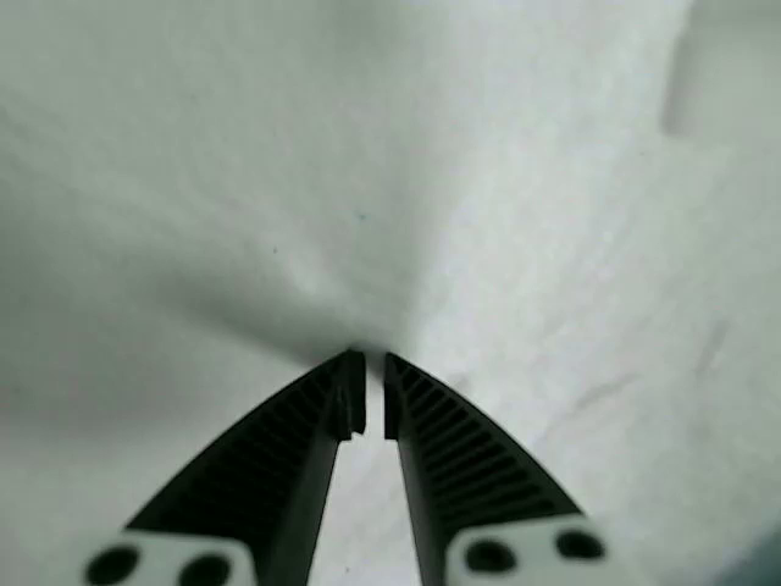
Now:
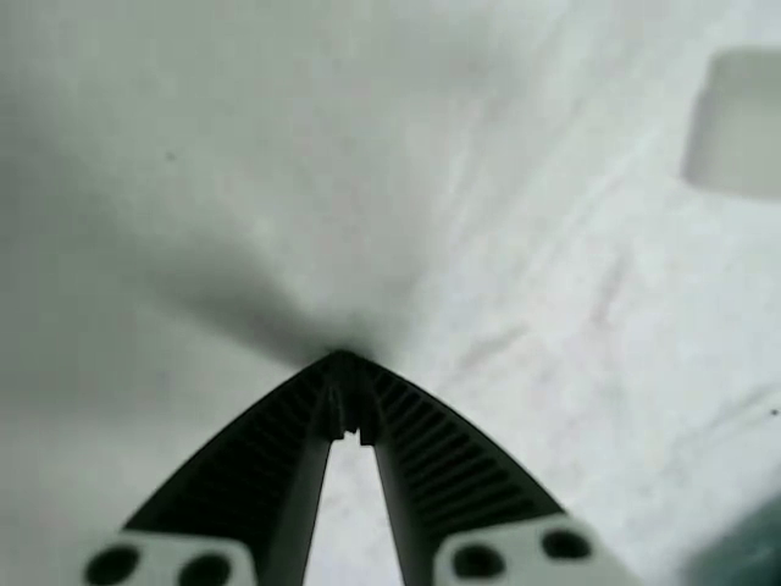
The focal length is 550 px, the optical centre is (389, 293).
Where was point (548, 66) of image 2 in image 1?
[707, 156]
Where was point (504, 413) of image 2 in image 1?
[599, 452]
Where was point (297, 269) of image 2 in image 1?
[456, 308]
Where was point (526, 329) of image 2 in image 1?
[637, 374]
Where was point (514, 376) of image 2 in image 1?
[616, 418]
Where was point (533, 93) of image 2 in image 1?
[690, 176]
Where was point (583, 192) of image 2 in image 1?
[711, 259]
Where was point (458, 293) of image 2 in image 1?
[587, 339]
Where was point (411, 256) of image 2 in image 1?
[556, 304]
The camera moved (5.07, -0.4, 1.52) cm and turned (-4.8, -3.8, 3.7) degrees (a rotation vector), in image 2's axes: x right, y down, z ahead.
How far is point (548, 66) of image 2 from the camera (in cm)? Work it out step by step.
In image 1: (707, 156)
Lens distortion: small
With the camera's turn undone = (707, 156) rotated by (4.8, 3.8, -3.7) degrees = (755, 76)
Disparity in x = 755 − 548 = 207 px
Pixels from centre = 755 − 389 = 366 px
Depth = (focal length × move right − pixels from centre × move ahead) ÷ disparity = (550 × 5.07 − 366 × 1.52) ÷ 207 = (2788.5 − 556.32) ÷ 207 = 2232.18 ÷ 207 = 10.8 cm
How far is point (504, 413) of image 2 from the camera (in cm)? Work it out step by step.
In image 1: (599, 452)
Lens distortion: small
With the camera's turn undone = (599, 452) rotated by (4.8, 3.8, -3.7) degrees = (646, 392)
Disparity in x = 646 − 504 = 142 px
Pixels from centre = 646 − 389 = 257 px
Depth = (focal length × move right − pixels from centre × move ahead) ÷ disparity = (550 × 5.07 − 257 × 1.52) ÷ 142 = (2788.5 − 390.64) ÷ 142 = 2397.86 ÷ 142 = 16.9 cm
